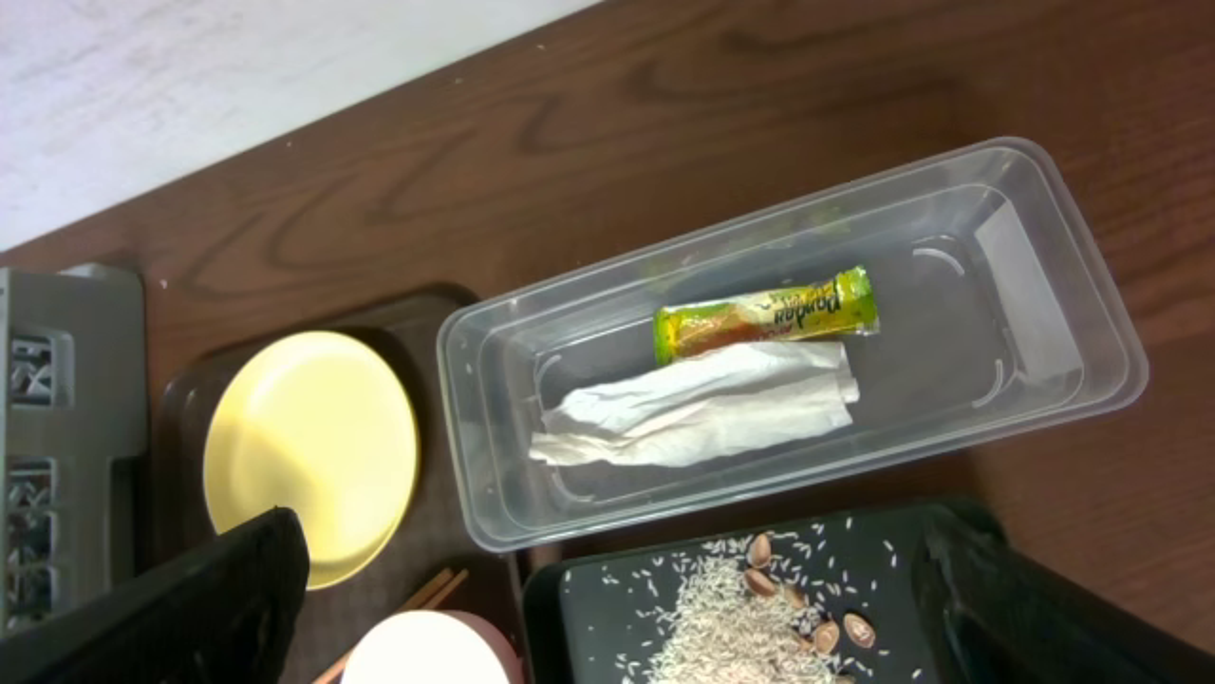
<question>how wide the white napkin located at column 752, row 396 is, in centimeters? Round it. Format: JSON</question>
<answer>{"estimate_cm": 6}</answer>
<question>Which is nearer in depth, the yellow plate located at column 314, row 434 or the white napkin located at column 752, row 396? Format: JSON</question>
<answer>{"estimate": "white napkin"}</answer>
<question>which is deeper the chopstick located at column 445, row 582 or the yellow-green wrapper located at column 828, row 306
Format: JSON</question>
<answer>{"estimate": "chopstick"}</answer>
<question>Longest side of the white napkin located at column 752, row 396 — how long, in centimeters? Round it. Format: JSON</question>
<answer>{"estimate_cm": 20}</answer>
